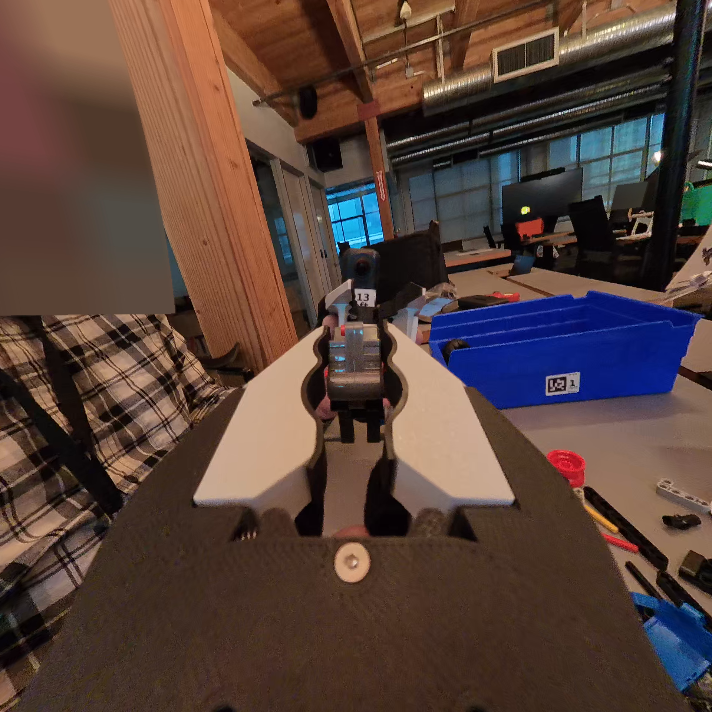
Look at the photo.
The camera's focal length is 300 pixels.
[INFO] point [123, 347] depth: 30cm
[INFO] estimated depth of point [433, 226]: 108cm
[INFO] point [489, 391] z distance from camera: 41cm
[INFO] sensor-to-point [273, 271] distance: 79cm
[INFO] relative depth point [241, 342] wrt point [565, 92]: -359cm
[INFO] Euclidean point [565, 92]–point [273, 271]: 599cm
